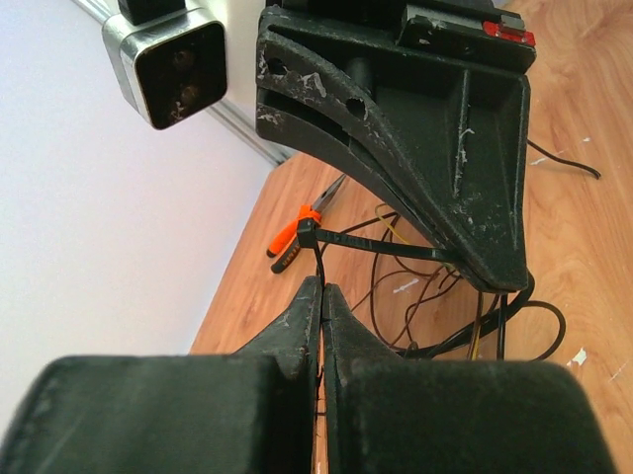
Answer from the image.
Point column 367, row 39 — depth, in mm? ~136 mm.
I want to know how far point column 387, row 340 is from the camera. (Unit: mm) ~308 mm.
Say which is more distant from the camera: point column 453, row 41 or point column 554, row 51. Point column 554, row 51.
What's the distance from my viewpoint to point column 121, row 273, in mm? ~580 mm.
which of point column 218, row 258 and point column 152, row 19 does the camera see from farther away Point column 218, row 258.
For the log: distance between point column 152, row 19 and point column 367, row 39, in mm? ~79 mm.
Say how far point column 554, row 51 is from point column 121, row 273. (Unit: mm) ~609 mm.
